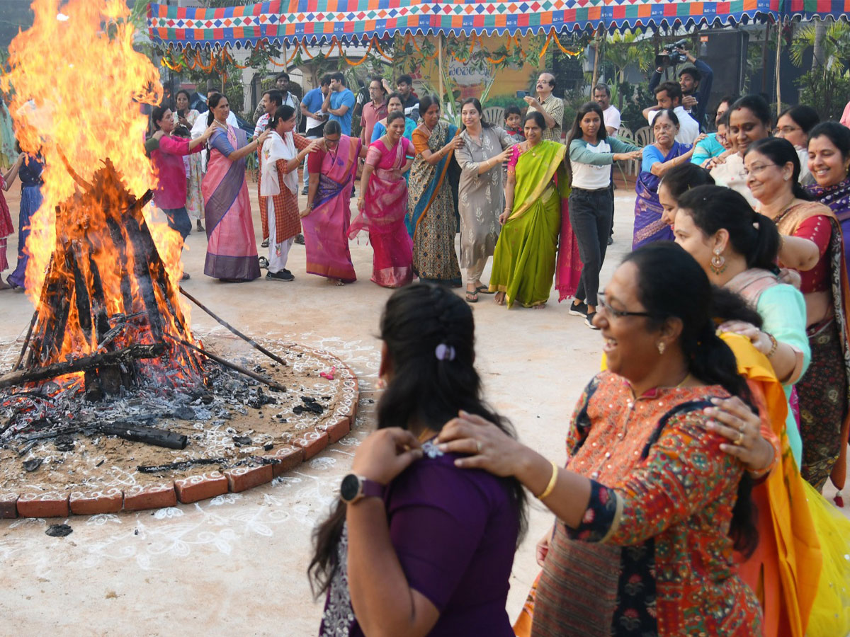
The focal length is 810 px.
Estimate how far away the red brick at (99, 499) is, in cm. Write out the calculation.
Endpoints: (69, 505), (122, 499)
Actual span ≈ 24.8 cm
Span in pixels = √((122 − 69)² + (505 − 499)²) = 53 px
Distance = focal length × actual span ÷ span in pixels = 810 × 24.8 ÷ 53 = 379.0 cm
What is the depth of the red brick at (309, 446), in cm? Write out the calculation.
Endpoints: (291, 442), (328, 436)
Actual span ≈ 20.6 cm
Span in pixels = √((328 − 291)² + (442 − 436)²) = 37 px
Distance = focal length × actual span ÷ span in pixels = 810 × 20.6 ÷ 37 = 451.0 cm
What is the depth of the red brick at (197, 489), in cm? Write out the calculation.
Endpoints: (176, 493), (227, 479)
Actual span ≈ 25.7 cm
Span in pixels = √((227 − 176)² + (493 − 479)²) = 53 px
Distance = focal length × actual span ÷ span in pixels = 810 × 25.7 ÷ 53 = 392.8 cm
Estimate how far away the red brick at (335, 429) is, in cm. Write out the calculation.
Endpoints: (326, 431), (349, 418)
Actual span ≈ 15.7 cm
Span in pixels = √((349 − 326)² + (431 − 418)²) = 26 px
Distance = focal length × actual span ÷ span in pixels = 810 × 15.7 ÷ 26 = 489.1 cm
